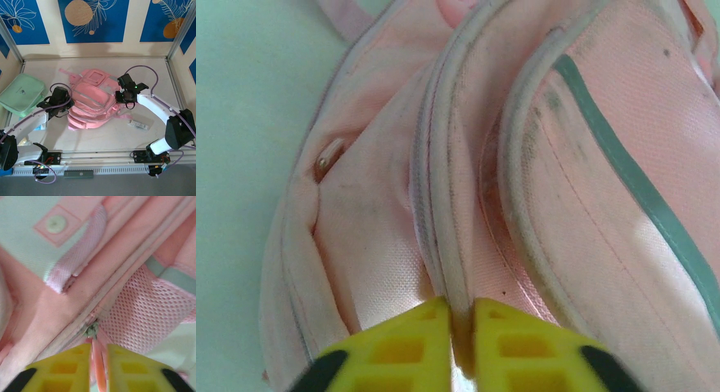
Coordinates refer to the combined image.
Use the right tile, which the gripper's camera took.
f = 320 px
Q1. What is the projected distance from the fingertips to the bag at pixel column 564, row 163 along the approach direction?
A. 1.8 cm
B. 3.7 cm
C. 2.5 cm
D. 5.3 cm
A1. B.

Q2. Must the jaws be moved left so they line up with the bag at pixel column 564, row 163?
A. No
B. Yes
A2. A.

Q3. My hand camera: how far up or down to the bag at pixel column 564, row 163 from my aim?
A. down: 3.3 cm
B. up: 3.3 cm
A3. B.

